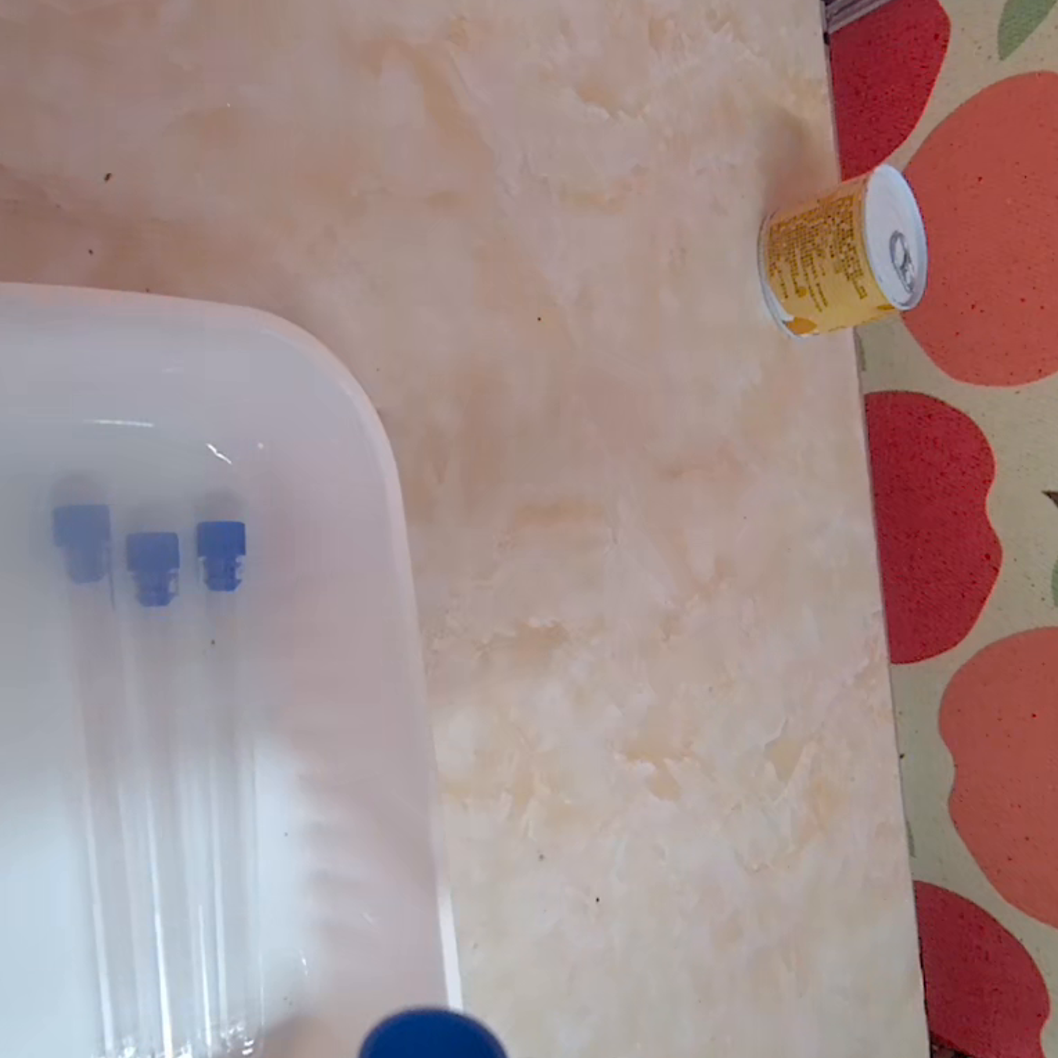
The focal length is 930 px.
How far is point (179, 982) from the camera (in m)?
0.289
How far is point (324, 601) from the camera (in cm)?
30.0
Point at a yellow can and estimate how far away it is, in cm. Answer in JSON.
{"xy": [846, 244], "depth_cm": 50.9}
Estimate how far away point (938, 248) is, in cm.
65.4
